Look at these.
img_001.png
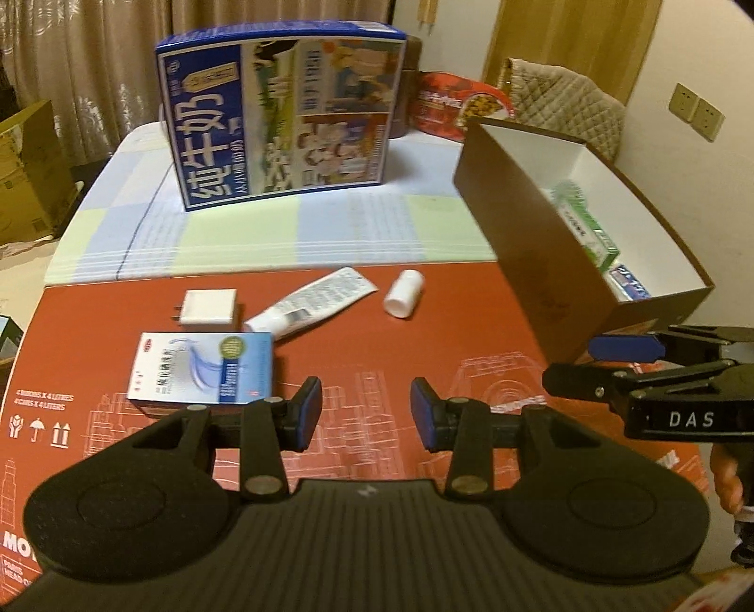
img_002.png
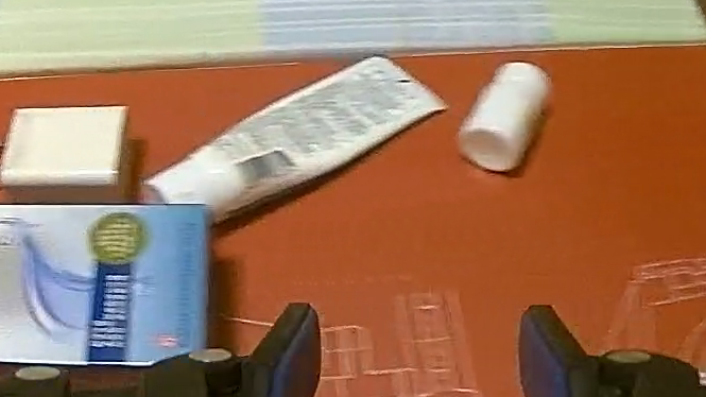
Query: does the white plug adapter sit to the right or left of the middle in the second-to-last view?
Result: Left
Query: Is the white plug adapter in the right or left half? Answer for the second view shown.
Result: Left
